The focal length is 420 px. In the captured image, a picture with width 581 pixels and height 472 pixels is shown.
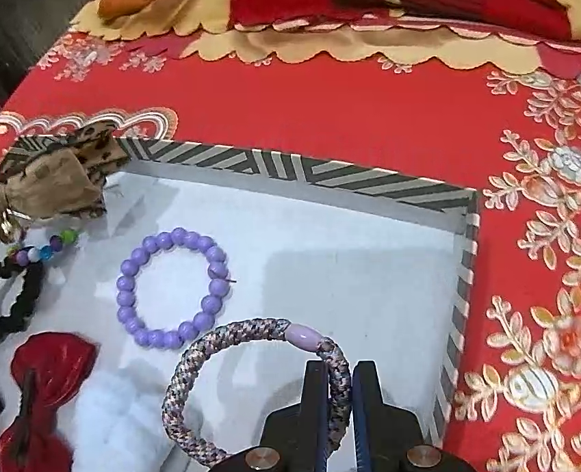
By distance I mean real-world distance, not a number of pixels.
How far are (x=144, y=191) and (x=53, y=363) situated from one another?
0.119m

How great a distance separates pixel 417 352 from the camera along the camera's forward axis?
0.172 m

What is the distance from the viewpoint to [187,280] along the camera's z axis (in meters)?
0.217

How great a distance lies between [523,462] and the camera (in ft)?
0.458

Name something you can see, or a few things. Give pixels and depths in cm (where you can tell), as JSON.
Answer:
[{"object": "braided grey-purple bracelet", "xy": [217, 384]}, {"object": "purple bead bracelet", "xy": [173, 286]}, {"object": "red bow", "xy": [43, 412], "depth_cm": 18.7}, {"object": "black scrunchie", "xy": [9, 302], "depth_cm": 24.5}]

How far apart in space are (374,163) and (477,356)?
119 mm

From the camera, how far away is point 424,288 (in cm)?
18.6

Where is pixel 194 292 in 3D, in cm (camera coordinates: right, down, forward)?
(-5.0, 2.8, 21.2)

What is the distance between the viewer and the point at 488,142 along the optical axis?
0.222 m

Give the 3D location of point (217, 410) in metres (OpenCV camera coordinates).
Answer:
(-0.035, 0.079, 0.180)

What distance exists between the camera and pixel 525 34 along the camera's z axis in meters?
0.258

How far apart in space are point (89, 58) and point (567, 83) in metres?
0.443

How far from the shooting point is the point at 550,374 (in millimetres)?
154

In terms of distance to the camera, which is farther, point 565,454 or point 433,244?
point 433,244

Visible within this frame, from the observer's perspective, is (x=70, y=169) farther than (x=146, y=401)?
Yes

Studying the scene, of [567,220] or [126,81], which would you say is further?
[126,81]

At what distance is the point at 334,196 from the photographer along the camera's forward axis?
0.210 m

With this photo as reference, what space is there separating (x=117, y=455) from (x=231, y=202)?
0.145m
